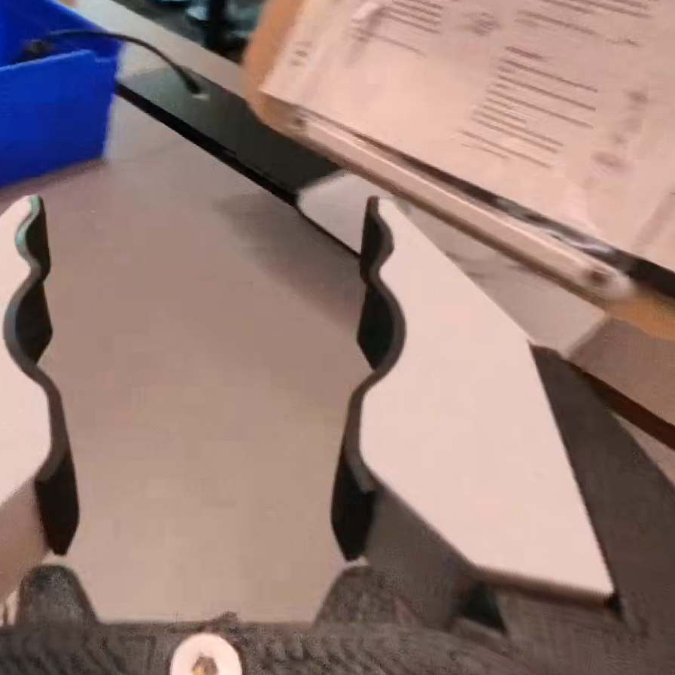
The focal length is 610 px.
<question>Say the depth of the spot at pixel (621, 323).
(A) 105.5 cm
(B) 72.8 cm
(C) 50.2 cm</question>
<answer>C</answer>
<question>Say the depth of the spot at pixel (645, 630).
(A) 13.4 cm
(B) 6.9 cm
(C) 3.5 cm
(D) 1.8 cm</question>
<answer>B</answer>
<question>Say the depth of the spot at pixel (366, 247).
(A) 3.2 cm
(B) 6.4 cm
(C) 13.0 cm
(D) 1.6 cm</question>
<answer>C</answer>
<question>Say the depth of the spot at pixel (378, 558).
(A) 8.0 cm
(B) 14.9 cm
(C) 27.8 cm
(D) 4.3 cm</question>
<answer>A</answer>
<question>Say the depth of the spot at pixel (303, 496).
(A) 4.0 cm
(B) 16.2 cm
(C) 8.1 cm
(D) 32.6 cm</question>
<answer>D</answer>
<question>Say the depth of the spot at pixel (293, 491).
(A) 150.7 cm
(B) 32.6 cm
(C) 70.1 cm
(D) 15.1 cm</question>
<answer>B</answer>
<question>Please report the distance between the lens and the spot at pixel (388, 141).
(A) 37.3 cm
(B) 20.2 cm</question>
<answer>A</answer>
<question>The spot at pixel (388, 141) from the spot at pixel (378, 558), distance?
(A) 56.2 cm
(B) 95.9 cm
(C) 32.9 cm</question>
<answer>C</answer>
